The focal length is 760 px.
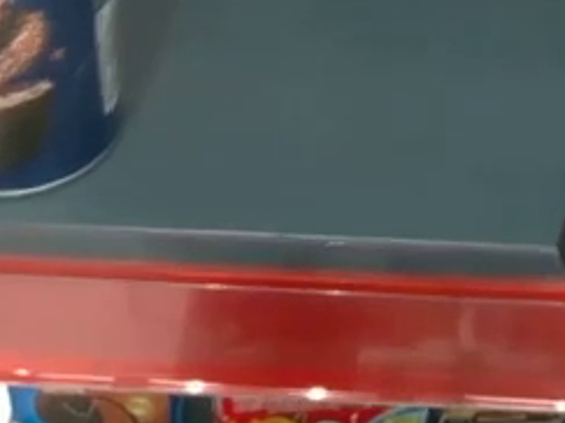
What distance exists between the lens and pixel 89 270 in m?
0.201

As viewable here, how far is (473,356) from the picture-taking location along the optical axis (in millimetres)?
211

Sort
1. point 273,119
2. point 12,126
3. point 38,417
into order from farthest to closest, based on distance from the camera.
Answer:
point 38,417
point 273,119
point 12,126

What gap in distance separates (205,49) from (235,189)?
0.219ft

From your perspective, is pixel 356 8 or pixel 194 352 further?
pixel 356 8

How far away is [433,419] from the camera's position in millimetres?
595

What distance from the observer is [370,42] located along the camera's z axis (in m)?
0.269

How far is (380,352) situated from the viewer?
20.9 centimetres

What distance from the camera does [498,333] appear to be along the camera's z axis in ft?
0.685

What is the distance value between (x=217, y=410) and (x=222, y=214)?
0.336 meters

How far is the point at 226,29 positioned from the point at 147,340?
0.388ft

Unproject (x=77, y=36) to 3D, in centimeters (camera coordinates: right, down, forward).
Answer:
(-5.2, -4.4, 19.0)

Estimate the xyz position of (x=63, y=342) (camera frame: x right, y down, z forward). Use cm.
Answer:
(-6.1, 3.7, 20.6)

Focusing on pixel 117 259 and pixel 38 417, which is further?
pixel 38 417

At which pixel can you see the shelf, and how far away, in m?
[438,91], 0.253 m

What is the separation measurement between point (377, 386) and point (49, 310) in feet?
0.306

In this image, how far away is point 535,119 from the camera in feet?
0.812

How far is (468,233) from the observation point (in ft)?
0.694
